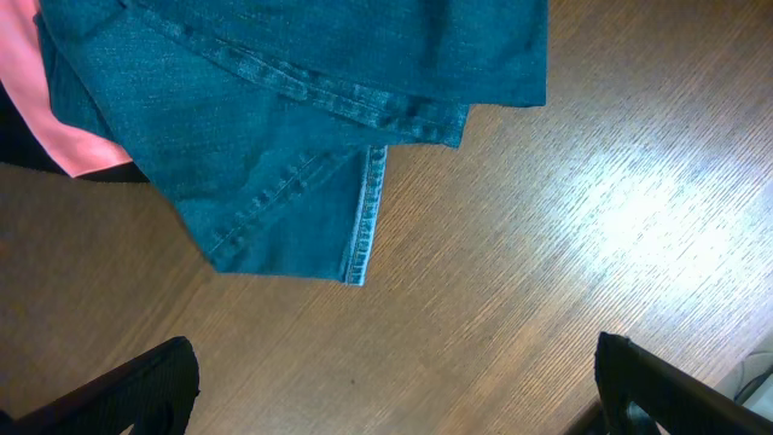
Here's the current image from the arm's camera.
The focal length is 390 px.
To center the black garment located at (22, 152) on the tool axis, the gripper moves 22.2 cm left and 0.8 cm up.
The side-to-side move that centers the gripper on the pink garment located at (79, 150) is 18.5 cm left.
In the tool frame, the up-or-down offset from the tool line to the pink garment located at (79, 150) is 1.0 cm up.
Relative to the gripper, the denim hem located at (364, 235) is on the left.
